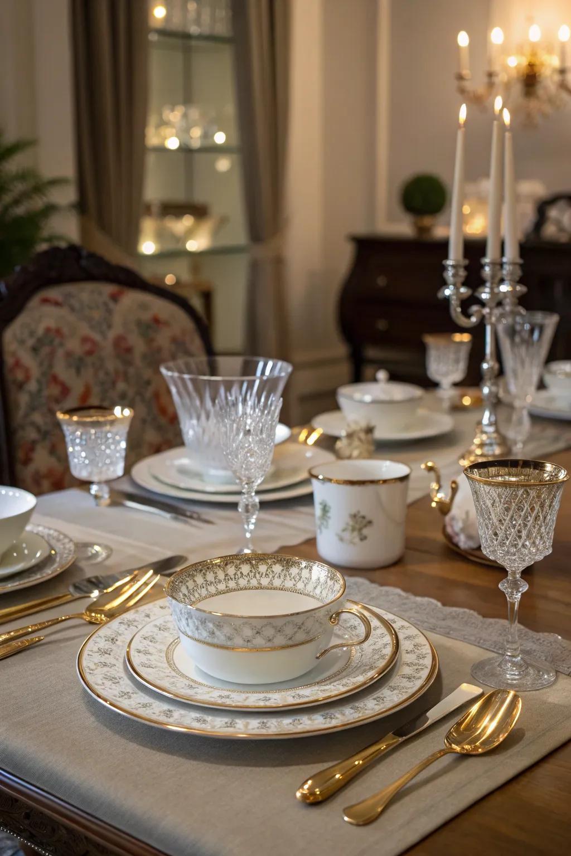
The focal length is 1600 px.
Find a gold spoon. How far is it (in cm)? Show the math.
Location: (456, 739)
Opposite edges: (348, 822), (519, 699)
Span in pixels = sqrt((519 - 348)**2 + (822 - 699)**2) = 211 px
Physical span ~ 15.7 cm
Distance = focal length * physical span / span in pixels = 1600 * 15.7 / 211 = 119.1 cm
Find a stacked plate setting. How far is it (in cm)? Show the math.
Location: (276, 710)
Opposite edges: (78, 656), (435, 656)
Span in pixels = 435 - 78 = 357 px
Physical span ~ 27.6 cm
Distance = focal length * physical span / span in pixels = 1600 * 27.6 / 357 = 123.7 cm
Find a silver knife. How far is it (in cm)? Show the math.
Location: (379, 747)
Opposite edges: (299, 798), (478, 687)
Span in pixels = sqrt((478 - 299)**2 + (798 - 687)**2) = 211 px
Physical span ~ 15.1 cm
Distance = focal length * physical span / span in pixels = 1600 * 15.1 / 211 = 114.5 cm
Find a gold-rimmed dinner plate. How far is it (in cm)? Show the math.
Location: (249, 724)
Opposite edges: (80, 678), (424, 691)
Span in pixels = sqrt((424 - 80)**2 + (691 - 678)**2) = 344 px
Physical span ~ 26.1 cm
Distance = focal length * physical span / span in pixels = 1600 * 26.1 / 344 = 121.4 cm
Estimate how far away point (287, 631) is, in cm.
120.9
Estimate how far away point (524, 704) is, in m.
1.247
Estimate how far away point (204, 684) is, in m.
1.232
